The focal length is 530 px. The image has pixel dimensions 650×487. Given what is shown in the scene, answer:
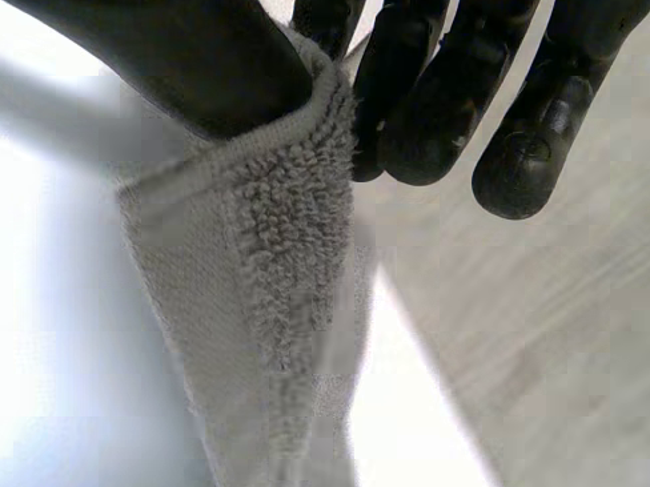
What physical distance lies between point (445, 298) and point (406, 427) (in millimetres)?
187

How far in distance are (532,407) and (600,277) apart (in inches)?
6.56

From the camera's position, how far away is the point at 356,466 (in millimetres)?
480

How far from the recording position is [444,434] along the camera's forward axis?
0.62m

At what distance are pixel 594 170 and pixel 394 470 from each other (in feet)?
1.34

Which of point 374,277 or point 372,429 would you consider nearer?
point 372,429

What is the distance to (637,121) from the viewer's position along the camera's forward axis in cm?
59.0

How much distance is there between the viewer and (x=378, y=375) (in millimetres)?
602

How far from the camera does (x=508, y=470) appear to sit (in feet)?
1.94

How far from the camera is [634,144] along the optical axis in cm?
58.6

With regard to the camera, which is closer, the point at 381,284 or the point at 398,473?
the point at 398,473

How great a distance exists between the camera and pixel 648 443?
51.3cm

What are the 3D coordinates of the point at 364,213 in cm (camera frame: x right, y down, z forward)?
(6.1, -4.7, 81.2)

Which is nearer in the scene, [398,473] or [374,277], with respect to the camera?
[398,473]

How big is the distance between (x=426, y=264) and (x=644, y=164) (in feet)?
0.96

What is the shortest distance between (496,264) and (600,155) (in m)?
0.18

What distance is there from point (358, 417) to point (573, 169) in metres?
0.39

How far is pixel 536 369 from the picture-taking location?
59.9cm

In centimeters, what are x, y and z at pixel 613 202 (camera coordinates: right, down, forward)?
(33.3, -4.7, 58.7)

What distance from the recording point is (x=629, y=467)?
20.45 inches

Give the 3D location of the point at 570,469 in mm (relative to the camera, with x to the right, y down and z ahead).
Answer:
(261, 240, 552)
